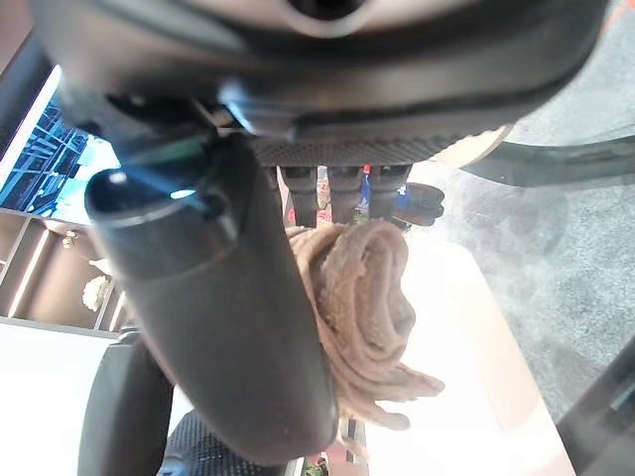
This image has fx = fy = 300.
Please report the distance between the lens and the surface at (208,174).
From where the picture was taken, the surface at (208,174) is about 5.5 centimetres away.
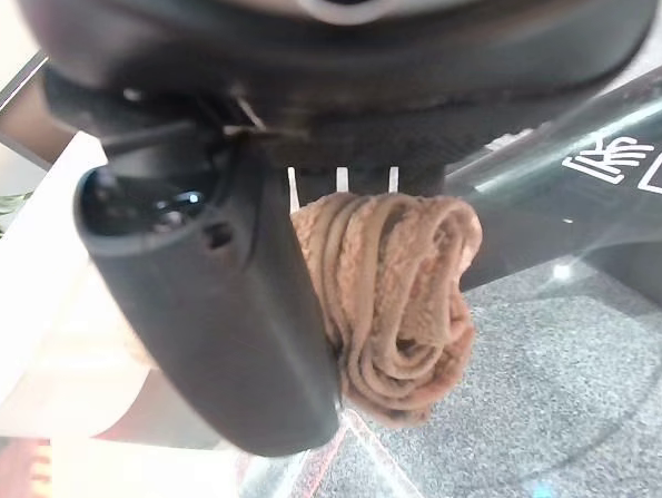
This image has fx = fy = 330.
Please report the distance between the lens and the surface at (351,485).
From where the picture was taken, the surface at (351,485) is about 45.5 centimetres away.
